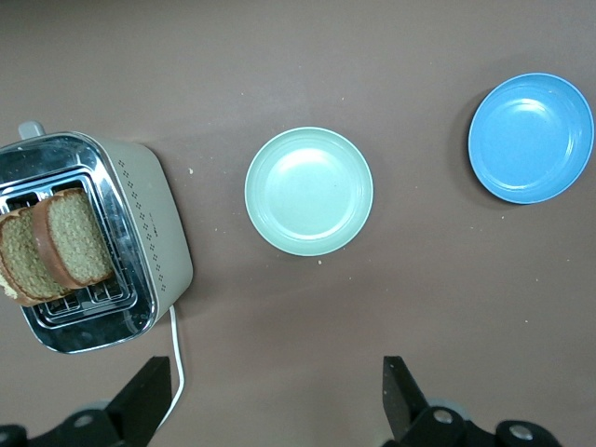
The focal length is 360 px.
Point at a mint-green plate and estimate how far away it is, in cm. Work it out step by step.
Position in the image: (309, 179)
Edge pixels: (245, 191), (372, 191)
Span in the image = 372 - 245 = 127 px
Real span ≈ 19.9 cm
Depth = focal length * real span / span in the image = 360 * 19.9 / 127 = 56.4 cm
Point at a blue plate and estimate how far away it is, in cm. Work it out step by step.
Position in the image: (531, 140)
Edge pixels: (531, 74), (531, 202)
Span in the image = 202 - 74 = 128 px
Real span ≈ 19.7 cm
Depth = focal length * real span / span in the image = 360 * 19.7 / 128 = 55.4 cm
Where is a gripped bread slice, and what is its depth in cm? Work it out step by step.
Position in the image: (71, 244)
Edge pixels: (52, 196), (86, 286)
Span in the image = sqrt((86 - 52)^2 + (286 - 196)^2) = 96 px
Real span ≈ 10.0 cm
Depth = focal length * real span / span in the image = 360 * 10.0 / 96 = 37.5 cm
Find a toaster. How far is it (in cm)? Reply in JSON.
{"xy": [121, 176], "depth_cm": 41.4}
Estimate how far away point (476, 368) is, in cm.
63.4
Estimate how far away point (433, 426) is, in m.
0.099
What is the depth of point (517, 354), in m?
0.632
